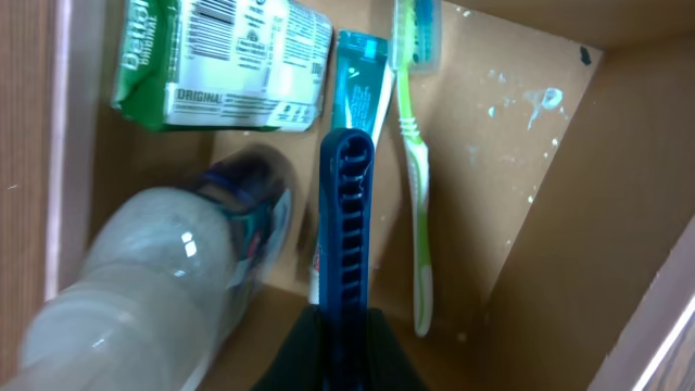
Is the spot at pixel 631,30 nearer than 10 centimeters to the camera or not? no
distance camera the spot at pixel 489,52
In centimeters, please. 17.6 centimeters
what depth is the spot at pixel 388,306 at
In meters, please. 0.222 meters
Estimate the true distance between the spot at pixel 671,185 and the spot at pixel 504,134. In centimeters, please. 8.3 centimeters
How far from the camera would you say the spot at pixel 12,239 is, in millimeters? 235 millimeters
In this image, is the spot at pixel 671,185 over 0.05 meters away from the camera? yes
